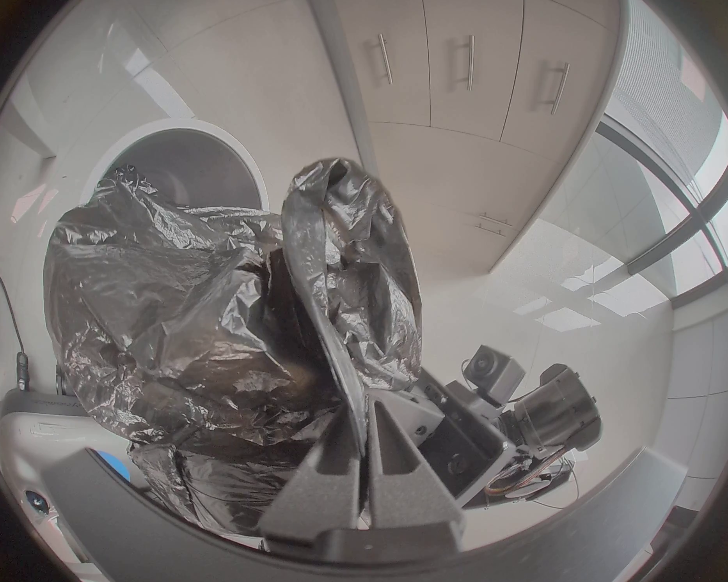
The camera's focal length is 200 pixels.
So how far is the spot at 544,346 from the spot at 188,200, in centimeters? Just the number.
159.7

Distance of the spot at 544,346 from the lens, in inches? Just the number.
35.6

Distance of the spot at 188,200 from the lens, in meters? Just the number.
0.295

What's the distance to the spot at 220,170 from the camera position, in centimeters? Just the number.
22.1

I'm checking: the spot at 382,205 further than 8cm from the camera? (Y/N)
Y

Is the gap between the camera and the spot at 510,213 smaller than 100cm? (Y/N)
Y

